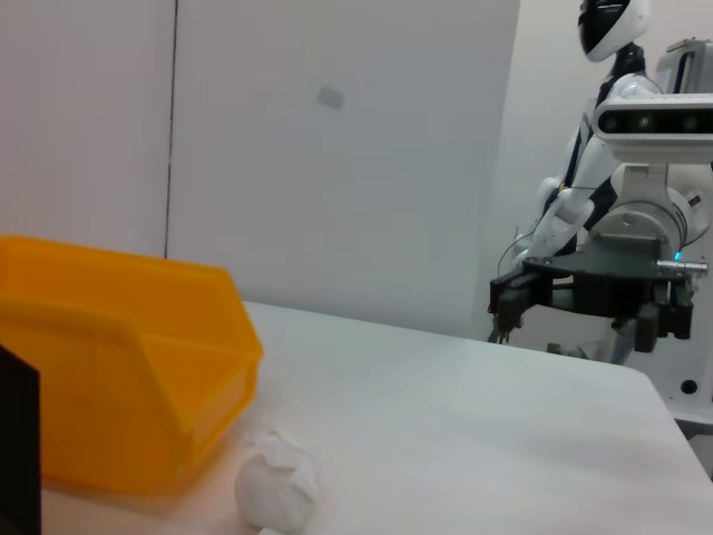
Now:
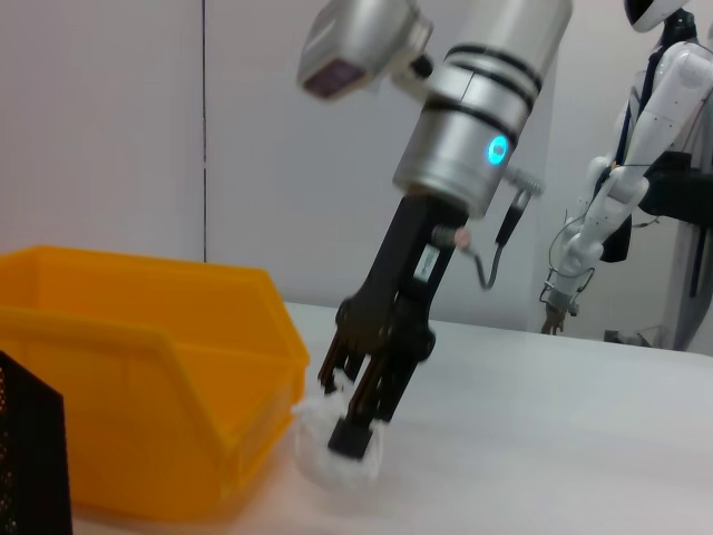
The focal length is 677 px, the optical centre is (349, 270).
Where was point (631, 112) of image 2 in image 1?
[581, 136]
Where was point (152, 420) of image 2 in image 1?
[116, 400]
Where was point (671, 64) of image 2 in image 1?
[620, 94]
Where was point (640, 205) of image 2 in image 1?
[585, 226]
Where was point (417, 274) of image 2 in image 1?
moved
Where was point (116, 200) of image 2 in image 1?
[83, 194]
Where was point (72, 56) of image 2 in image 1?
[51, 56]
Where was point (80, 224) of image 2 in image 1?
[48, 216]
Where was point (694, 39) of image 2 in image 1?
[642, 72]
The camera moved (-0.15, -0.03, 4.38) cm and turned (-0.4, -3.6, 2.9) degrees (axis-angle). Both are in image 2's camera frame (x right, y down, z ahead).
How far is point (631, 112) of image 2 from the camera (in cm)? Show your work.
In image 1: (581, 136)
Lens distortion: small
Corrected for the turn = (581, 136) rotated by (0.4, 3.6, -2.9) degrees = (623, 115)
Shift in x = 623 - 631 = -8 px, too small to triangulate
Estimated depth ~ 195.3 cm
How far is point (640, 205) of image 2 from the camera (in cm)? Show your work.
In image 1: (585, 226)
Lens distortion: small
Corrected for the turn = (585, 226) rotated by (0.4, 3.6, -2.9) degrees = (631, 207)
Shift in x = 631 - 640 = -9 px, too small to triangulate
Estimated depth ~ 186.4 cm
